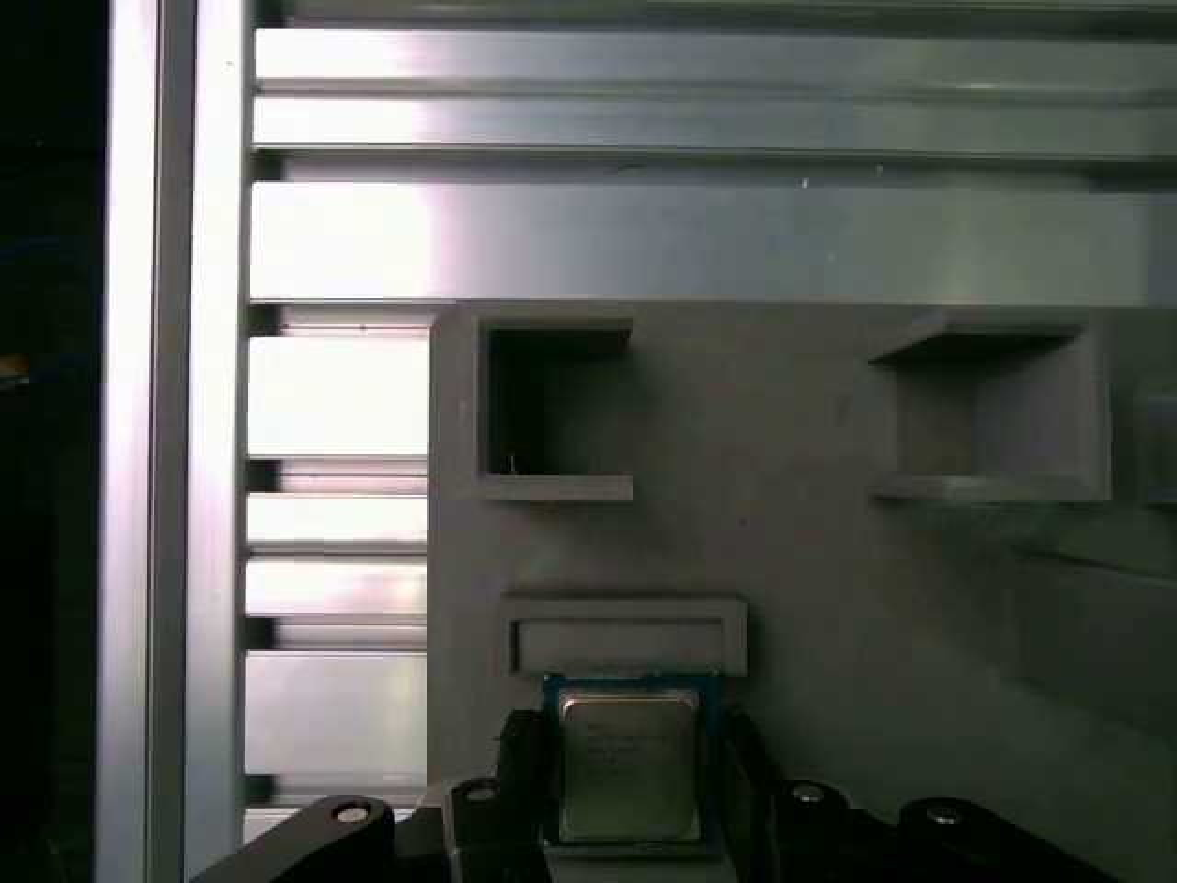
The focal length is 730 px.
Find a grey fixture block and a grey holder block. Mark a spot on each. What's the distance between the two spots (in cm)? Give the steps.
Grey fixture block: at (591, 633), depth ≈ 16.9 cm
Grey holder block: at (1003, 414), depth ≈ 16.6 cm
Offset across the image ≈ 10.8 cm
Depth offset = 16.9 - 16.6 = 0.3 cm
Total distance = √(offset across the image² + depth offset²) = √(10.8² + 0.3²) = 10.8 cm
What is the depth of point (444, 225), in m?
0.19
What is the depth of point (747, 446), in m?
0.18
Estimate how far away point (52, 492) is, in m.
1.03
